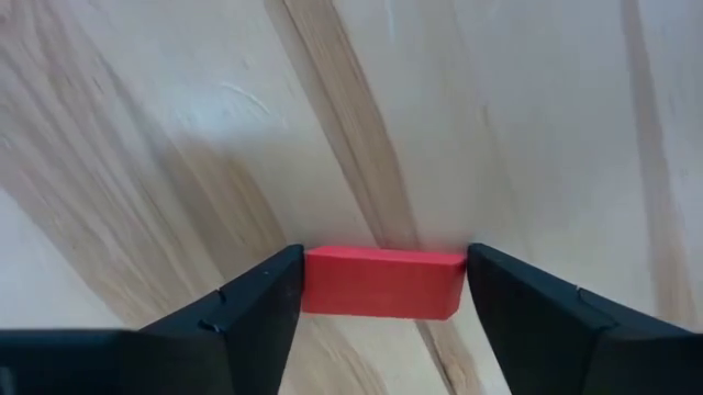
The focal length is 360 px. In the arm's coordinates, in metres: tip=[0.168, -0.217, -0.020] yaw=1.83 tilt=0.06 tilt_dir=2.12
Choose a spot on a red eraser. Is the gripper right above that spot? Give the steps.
Red eraser: pixel (365, 281)
Going straight down, the gripper lands at: (386, 262)
Gap right in the image ≈ -0.007 m
Gap up in the image ≈ 0.001 m
Image right, in the arm's axes = (cos(yaw), sin(yaw)) = (cos(1.83), sin(1.83)) = (-0.256, 0.967)
Image up, in the arm's axes = (-sin(yaw), cos(yaw)) = (-0.967, -0.256)
Move = gap right × image right + gap up × image up = -0.007 × (-0.256, 0.967) + 0.001 × (-0.967, -0.256) = (0.001, -0.007) m
Goal = tip + move = (0.168, -0.217) + (0.001, -0.007) = (0.169, -0.224) m
Distance to move = √(0.001² + (-0.007)²) = 0.007 m
Lined up (within 0.02 m)? 0.007 < 0.02, so yes
